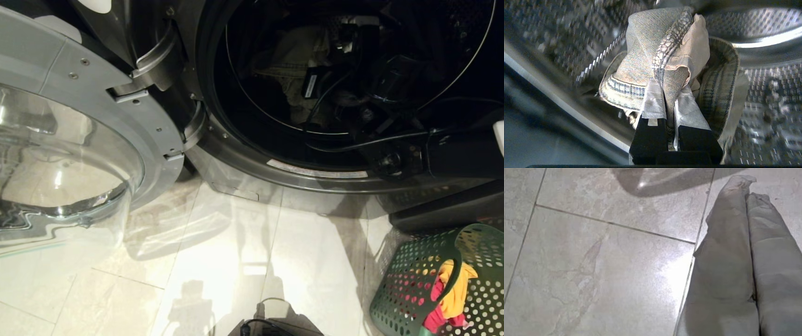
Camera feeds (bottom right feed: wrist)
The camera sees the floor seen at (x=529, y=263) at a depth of 768 mm.
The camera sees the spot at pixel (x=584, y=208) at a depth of 755 mm.
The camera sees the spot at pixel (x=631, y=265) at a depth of 736 mm.
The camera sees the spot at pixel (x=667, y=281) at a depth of 723 mm.
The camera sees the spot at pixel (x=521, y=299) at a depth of 769 mm.
